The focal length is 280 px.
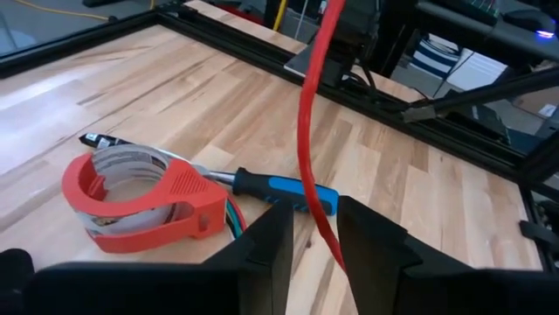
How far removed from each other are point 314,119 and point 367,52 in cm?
13.4

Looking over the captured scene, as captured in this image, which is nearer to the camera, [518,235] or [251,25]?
[518,235]

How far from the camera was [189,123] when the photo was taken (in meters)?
0.39

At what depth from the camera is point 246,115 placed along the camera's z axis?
1.415ft

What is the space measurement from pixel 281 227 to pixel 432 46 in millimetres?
3266

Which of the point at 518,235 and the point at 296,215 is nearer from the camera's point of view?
the point at 296,215

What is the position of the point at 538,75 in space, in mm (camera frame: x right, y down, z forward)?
(346, -114, 378)

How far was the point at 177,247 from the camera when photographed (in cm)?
26.8

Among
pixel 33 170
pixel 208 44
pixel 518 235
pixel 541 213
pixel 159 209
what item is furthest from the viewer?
pixel 208 44

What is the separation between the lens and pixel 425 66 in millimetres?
2815

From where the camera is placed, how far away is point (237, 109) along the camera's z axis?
0.43 m

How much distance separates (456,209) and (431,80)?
104.22 inches

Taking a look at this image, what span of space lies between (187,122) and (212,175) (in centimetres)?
11.8

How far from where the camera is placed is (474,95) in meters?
0.42

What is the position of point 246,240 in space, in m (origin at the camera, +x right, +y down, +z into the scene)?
(-0.009, 0.019, 0.069)

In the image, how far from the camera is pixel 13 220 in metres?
0.25

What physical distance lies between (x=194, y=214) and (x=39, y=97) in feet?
0.96

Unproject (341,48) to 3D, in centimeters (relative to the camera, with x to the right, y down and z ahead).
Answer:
(9.7, -18.2, 46.0)

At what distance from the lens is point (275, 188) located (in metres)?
0.31

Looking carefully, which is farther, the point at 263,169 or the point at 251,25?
the point at 251,25

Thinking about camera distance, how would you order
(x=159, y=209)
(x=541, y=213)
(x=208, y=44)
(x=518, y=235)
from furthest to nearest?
(x=208, y=44), (x=541, y=213), (x=518, y=235), (x=159, y=209)

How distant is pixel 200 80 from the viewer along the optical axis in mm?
466

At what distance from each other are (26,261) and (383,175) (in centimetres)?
39.7
